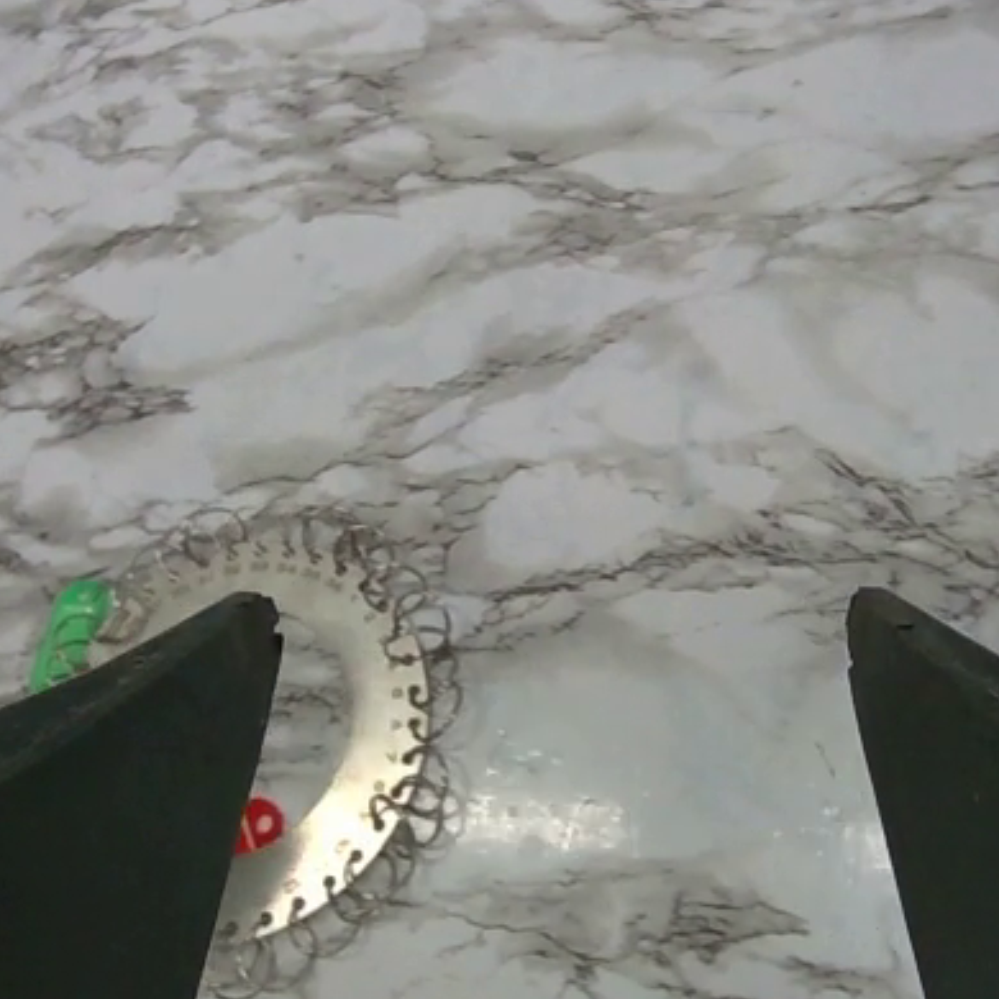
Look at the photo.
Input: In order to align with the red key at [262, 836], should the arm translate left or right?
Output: Pretty sure it's left.
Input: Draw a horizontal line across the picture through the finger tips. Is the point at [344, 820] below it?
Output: Yes.
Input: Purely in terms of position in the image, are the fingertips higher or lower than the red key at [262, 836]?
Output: The fingertips are higher in the image.
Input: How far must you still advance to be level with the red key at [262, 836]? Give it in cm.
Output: 4.5 cm or so.
